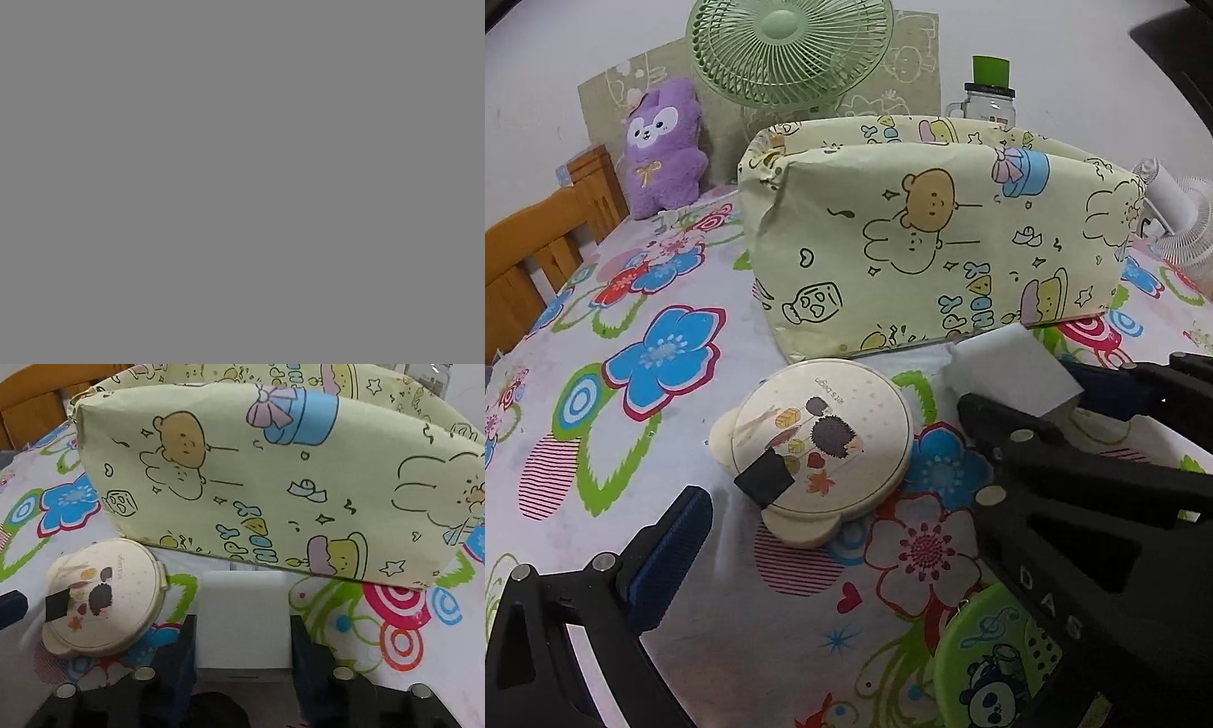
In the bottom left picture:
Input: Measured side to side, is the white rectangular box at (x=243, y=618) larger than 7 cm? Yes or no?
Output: no
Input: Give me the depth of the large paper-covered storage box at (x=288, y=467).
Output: ~9.1 cm
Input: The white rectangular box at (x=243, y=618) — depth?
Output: ~10.5 cm
